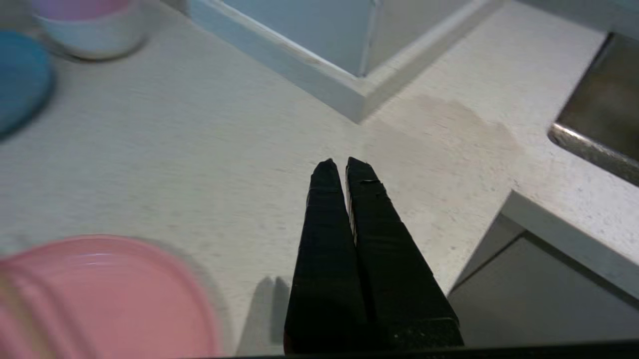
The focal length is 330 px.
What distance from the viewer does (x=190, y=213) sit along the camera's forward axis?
0.295 m

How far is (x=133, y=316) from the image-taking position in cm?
23.3

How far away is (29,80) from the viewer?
367 millimetres

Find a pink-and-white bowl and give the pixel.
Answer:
(89,25)

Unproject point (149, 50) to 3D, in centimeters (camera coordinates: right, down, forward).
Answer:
(-22.5, -18.0, 43.6)

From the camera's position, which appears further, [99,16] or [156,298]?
[99,16]

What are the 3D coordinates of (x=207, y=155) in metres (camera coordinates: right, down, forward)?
(-0.113, -0.029, 0.337)

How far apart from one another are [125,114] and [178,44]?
14.0 cm

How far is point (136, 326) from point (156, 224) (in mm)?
85

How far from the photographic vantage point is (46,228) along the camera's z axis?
0.900ft

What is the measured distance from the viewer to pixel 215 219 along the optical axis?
29.5cm

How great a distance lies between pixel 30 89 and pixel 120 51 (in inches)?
4.68

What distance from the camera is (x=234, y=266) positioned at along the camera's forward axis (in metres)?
0.275

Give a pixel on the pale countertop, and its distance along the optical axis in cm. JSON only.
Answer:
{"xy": [200, 164], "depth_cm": 33.0}

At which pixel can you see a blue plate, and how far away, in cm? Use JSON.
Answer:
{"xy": [19, 80], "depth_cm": 36.6}

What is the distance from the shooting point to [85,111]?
373mm

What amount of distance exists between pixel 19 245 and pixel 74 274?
63 mm

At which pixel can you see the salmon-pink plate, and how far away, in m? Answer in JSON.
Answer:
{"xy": [100, 298], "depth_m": 0.239}

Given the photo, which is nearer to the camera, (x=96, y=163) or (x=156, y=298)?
(x=156, y=298)

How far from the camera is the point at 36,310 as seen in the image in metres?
0.231

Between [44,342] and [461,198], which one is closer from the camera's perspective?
[44,342]
